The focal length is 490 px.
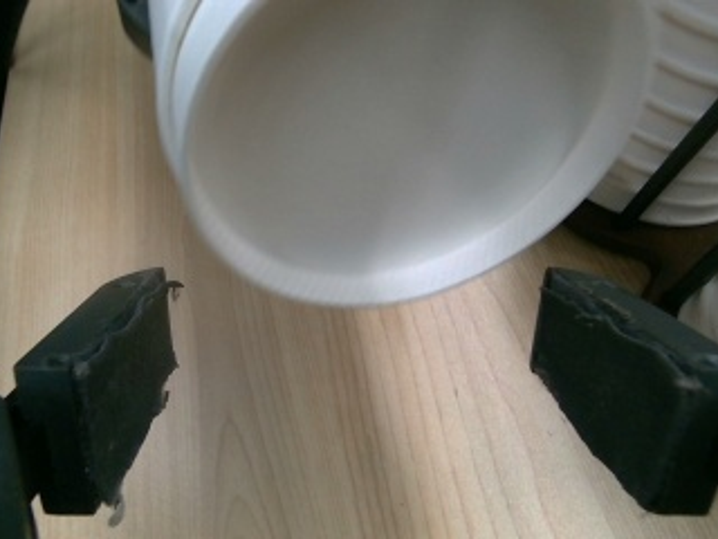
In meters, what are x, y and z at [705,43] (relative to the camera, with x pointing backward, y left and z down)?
(-0.151, -0.100, -0.066)

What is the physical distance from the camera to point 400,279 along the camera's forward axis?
132 mm

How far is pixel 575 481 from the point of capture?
184 mm

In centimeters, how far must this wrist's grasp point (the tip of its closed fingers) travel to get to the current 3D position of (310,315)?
10.9

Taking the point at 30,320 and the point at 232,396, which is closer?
the point at 232,396

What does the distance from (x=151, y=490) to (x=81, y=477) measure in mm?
145

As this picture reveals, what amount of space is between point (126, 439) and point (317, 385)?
13.4 cm

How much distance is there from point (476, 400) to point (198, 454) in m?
0.114

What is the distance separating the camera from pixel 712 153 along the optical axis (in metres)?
0.177

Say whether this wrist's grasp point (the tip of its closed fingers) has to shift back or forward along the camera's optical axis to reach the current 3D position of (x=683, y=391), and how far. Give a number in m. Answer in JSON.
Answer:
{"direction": "back", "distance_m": 0.047}

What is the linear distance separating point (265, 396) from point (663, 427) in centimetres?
15.9

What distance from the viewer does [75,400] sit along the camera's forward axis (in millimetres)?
60

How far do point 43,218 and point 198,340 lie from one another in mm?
123

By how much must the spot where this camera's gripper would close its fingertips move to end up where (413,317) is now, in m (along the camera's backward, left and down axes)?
(-0.103, -0.025, 0.015)

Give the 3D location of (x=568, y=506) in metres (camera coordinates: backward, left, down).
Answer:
(-0.180, -0.074, 0.084)

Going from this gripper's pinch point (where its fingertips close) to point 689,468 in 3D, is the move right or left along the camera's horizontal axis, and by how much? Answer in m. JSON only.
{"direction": "right", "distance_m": 0.046}

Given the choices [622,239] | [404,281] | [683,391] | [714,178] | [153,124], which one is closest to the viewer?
[683,391]

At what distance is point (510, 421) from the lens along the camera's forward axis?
7.66 inches

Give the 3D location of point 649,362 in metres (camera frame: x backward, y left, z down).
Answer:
(-0.071, -0.040, 0.013)

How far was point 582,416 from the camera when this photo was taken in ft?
0.284

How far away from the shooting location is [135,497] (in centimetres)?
18.6

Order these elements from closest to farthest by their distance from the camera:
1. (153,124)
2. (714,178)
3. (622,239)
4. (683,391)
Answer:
(683,391)
(714,178)
(622,239)
(153,124)

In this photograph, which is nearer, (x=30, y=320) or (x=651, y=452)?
(x=651, y=452)

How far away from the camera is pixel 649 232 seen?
0.216 meters

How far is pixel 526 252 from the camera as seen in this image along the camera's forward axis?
0.747 ft

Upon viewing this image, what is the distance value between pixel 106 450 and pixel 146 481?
14.4 centimetres

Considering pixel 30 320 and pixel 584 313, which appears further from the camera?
pixel 30 320
